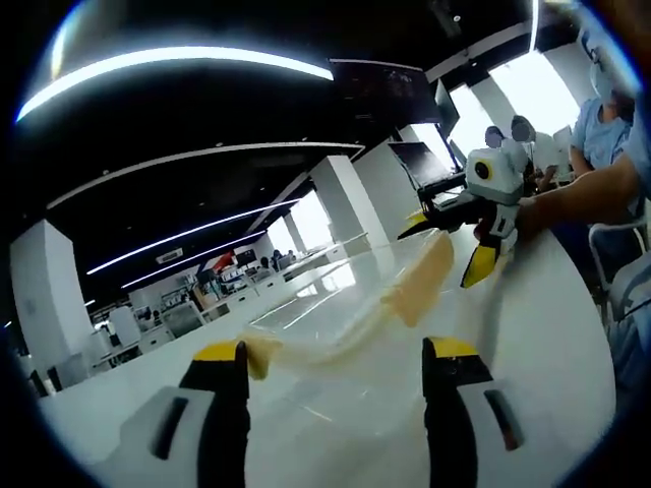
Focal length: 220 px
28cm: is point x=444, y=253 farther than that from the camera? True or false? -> false
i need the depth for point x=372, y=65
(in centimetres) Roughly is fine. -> Point x=372, y=65 sits about 73cm away.
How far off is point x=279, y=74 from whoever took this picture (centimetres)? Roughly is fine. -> About 201cm.
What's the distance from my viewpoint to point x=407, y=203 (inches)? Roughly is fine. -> 178in or so.
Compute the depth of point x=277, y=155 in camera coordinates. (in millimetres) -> 3776mm from the camera.
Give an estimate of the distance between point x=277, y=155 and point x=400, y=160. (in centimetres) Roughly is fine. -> About 352cm apart.
